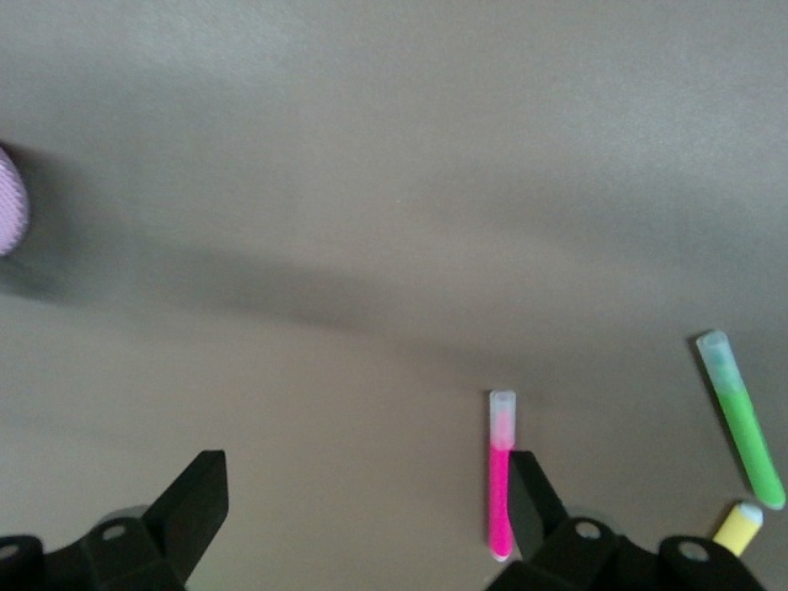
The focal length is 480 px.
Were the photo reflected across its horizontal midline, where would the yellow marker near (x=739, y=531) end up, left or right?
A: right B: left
A

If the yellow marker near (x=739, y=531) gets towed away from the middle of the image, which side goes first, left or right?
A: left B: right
B

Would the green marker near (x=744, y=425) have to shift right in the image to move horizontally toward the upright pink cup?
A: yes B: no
B

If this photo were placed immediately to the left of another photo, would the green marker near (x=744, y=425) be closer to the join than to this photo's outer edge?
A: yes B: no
A

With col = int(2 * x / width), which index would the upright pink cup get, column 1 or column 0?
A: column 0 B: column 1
A

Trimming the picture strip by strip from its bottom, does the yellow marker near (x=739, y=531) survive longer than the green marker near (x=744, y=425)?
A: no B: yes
A

